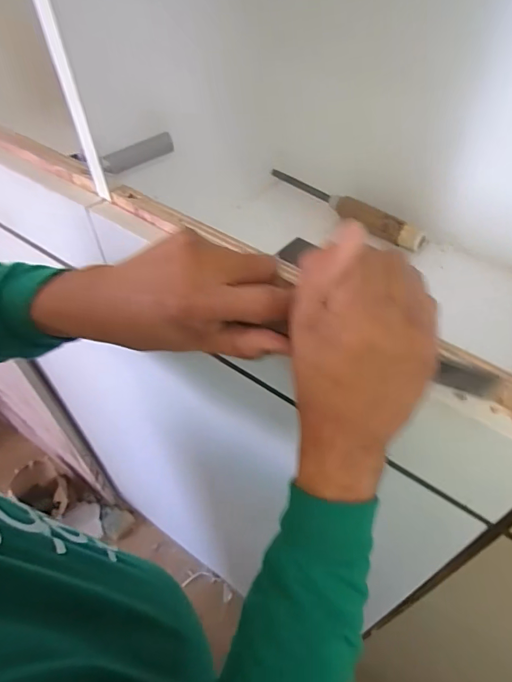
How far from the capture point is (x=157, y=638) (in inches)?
13.86

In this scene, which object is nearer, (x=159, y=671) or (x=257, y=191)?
(x=159, y=671)

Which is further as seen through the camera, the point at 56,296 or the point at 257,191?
the point at 257,191

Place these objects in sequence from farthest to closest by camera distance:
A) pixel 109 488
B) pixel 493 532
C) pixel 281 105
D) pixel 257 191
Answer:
pixel 109 488, pixel 257 191, pixel 281 105, pixel 493 532

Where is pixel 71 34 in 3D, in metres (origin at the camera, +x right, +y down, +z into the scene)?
(-0.177, -0.305, 0.467)

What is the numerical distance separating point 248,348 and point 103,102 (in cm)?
41.0

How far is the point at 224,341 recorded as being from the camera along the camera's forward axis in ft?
0.95

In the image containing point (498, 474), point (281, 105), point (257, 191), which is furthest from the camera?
point (257, 191)

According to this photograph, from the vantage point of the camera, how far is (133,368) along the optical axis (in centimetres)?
108.9

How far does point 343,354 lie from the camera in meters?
0.21

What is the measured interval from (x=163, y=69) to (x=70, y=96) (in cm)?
15.7

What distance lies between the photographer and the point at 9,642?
0.757 ft

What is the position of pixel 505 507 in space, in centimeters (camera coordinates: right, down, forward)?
(18.7, 12.4, 29.0)

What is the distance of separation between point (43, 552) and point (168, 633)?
141 millimetres

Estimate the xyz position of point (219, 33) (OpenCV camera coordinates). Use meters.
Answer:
(-0.030, -0.303, 0.443)

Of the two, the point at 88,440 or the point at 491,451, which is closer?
the point at 491,451

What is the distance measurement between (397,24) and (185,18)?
0.20 m

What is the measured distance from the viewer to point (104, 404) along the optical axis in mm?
1164

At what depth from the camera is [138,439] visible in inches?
48.99

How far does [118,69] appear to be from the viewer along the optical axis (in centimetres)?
49.7

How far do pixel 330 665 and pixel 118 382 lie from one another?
952mm

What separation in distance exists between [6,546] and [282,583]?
0.584ft

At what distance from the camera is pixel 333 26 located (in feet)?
1.38
